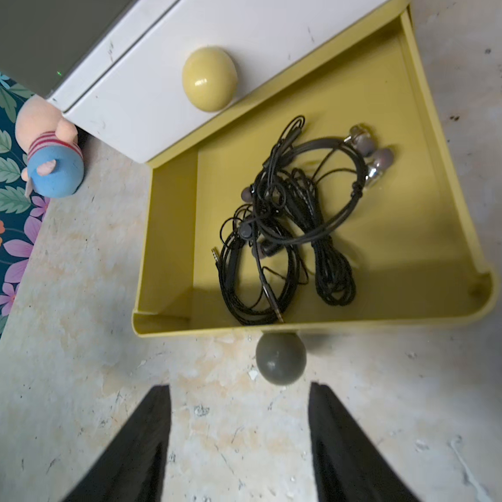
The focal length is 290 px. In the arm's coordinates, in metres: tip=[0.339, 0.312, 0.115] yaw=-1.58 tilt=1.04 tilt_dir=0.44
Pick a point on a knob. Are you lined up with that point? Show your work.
Knob: pixel (280, 358)
Going straight down, the gripper lands at: (336, 392)
Error right in the picture ≈ -0.014 m
Error up in the picture ≈ 0.016 m
Picture right, in the arm's axes = (cos(yaw), sin(yaw)) = (cos(-1.58), sin(-1.58)) = (-0.009, -1.000)
Picture up, in the arm's axes = (-sin(yaw), cos(yaw)) = (1.000, -0.009)
Move = error right · picture right + error up · picture up = -0.014 · (-0.009, -1.000) + 0.016 · (1.000, -0.009) = (0.016, 0.014) m
New position = tip + move = (0.339, 0.312) + (0.016, 0.014) = (0.355, 0.326) m
Distance to move = √(0.016² + 0.014²) = 0.021 m
Lined up (within 0.02 m)? 0.021 ≥ 0.02, so no
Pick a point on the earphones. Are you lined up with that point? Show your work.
Earphones: pixel (288, 224)
Going straight down, the gripper lands at: (336, 392)
Error right in the picture ≈ -0.018 m
Error up in the picture ≈ 0.104 m
Picture right, in the arm's axes = (cos(yaw), sin(yaw)) = (cos(-1.58), sin(-1.58)) = (-0.009, -1.000)
Picture up, in the arm's axes = (-sin(yaw), cos(yaw)) = (1.000, -0.009)
Move = error right · picture right + error up · picture up = -0.018 · (-0.009, -1.000) + 0.104 · (1.000, -0.009) = (0.104, 0.017) m
New position = tip + move = (0.339, 0.312) + (0.104, 0.017) = (0.443, 0.329) m
Distance to move = √(0.104² + 0.017²) = 0.105 m
Lined up (within 0.02 m)? 0.105 ≥ 0.02, so no
